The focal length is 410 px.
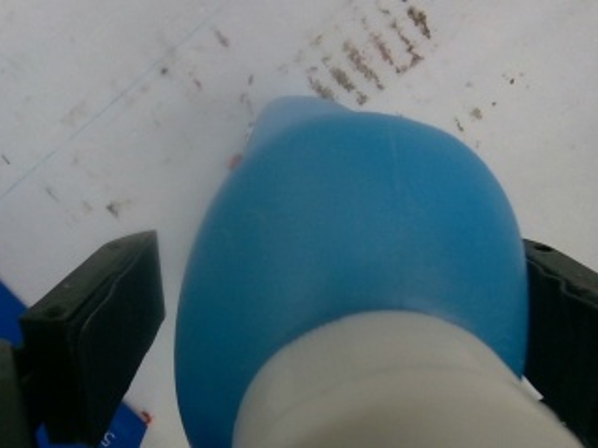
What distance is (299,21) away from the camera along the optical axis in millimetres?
192

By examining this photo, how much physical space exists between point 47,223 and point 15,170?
3.0 centimetres

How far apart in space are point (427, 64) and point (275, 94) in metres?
0.076

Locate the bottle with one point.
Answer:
(352, 245)

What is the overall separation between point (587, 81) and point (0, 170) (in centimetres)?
30.2

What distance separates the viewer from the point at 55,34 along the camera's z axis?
0.185 m

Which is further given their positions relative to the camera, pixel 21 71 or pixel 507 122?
pixel 507 122

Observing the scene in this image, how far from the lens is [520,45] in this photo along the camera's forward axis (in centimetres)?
20.3

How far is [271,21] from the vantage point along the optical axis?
0.627 feet

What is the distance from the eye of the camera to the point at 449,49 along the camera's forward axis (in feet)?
0.658

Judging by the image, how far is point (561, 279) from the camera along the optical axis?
7.7cm

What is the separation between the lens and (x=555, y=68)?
20.7cm

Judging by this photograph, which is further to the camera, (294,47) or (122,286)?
(294,47)

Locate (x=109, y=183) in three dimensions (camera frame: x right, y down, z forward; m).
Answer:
(-0.099, -0.021, 0.206)

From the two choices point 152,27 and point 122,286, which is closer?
point 122,286

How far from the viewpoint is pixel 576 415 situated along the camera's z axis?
0.072m

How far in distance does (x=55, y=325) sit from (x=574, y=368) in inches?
3.45

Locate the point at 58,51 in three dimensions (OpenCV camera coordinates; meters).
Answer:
(-0.115, -0.083, 0.187)
